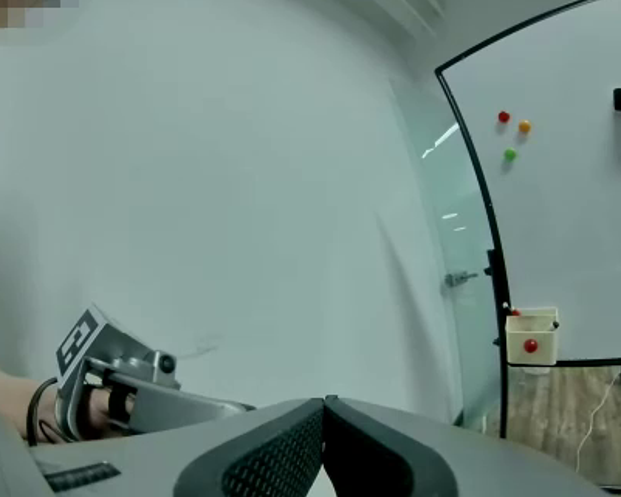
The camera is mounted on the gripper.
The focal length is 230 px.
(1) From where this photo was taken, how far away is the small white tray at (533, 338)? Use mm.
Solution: roughly 354 mm
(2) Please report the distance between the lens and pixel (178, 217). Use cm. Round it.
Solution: roughly 52 cm
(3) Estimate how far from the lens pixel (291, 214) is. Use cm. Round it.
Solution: roughly 70 cm
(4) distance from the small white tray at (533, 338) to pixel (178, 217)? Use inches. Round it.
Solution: roughly 33 in
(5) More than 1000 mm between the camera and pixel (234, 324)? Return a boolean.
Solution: false
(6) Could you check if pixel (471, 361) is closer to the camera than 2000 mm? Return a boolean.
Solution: true
